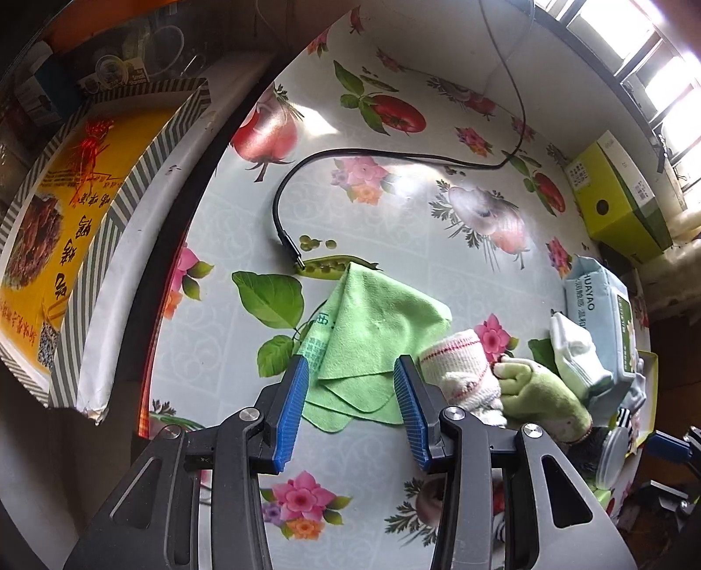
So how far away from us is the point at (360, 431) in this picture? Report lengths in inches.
6.2
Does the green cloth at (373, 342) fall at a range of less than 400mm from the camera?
yes
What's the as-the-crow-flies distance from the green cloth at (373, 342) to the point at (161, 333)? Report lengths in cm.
13.9
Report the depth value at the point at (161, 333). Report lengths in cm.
14.1
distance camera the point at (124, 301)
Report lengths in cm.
15.4
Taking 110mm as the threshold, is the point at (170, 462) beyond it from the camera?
no
